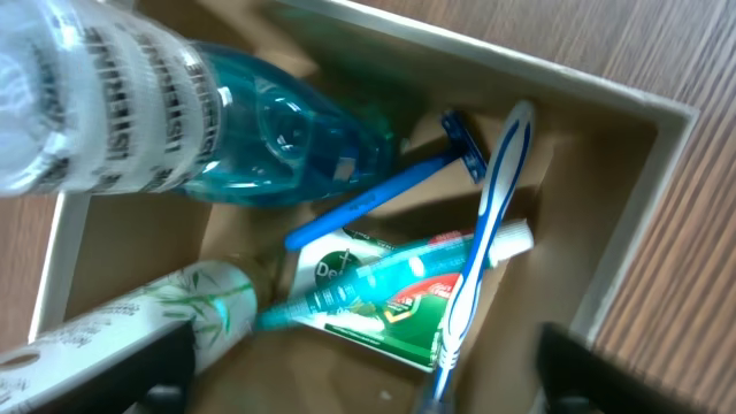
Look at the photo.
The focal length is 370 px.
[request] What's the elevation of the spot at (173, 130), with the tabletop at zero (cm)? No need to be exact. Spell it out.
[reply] Sixteen centimetres.
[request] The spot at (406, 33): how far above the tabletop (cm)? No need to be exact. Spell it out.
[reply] Ten centimetres.
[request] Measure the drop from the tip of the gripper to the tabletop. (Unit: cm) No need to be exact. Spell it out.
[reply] Thirteen centimetres.
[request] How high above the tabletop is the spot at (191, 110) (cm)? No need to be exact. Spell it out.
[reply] Fifteen centimetres.
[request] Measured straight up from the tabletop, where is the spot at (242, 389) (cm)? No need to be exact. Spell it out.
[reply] Four centimetres.
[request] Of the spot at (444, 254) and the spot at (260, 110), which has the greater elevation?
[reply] The spot at (260, 110).
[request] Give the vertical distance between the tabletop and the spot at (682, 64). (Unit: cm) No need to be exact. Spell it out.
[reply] Zero centimetres.
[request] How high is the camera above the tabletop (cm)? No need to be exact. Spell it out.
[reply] Twenty-two centimetres.
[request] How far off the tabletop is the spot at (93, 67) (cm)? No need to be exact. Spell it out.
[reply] Seventeen centimetres.
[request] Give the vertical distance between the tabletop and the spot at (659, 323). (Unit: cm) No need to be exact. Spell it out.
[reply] Zero centimetres.
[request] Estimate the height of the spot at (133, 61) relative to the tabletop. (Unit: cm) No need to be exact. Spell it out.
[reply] Sixteen centimetres.
